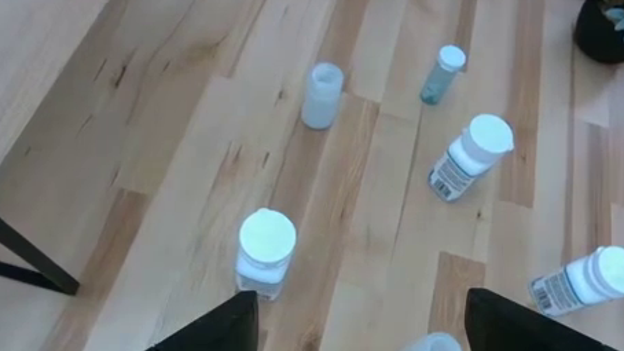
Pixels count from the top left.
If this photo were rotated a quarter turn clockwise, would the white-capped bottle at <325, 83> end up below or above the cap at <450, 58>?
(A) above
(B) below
A
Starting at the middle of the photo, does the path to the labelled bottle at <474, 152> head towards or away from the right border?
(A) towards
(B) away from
A
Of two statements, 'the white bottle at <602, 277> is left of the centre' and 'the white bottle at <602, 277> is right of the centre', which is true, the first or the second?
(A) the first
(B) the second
B
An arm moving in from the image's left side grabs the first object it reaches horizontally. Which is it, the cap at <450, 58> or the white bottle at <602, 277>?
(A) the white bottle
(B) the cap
B
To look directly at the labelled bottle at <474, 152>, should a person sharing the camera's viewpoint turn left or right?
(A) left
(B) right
B
